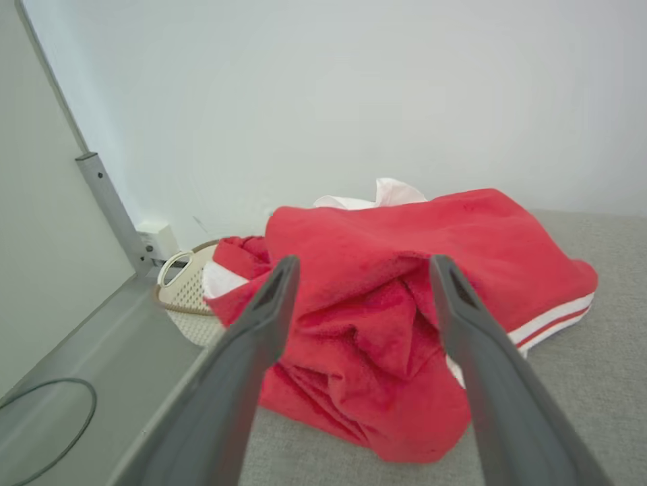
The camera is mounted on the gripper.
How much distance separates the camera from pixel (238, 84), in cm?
56.5 centimetres

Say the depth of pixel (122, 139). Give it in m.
0.707 metres

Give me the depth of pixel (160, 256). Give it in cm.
82.6 centimetres

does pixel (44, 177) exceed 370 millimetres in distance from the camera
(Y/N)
Y

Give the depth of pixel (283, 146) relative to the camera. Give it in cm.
60.3 centimetres

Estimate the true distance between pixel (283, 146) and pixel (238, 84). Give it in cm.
12.4 centimetres

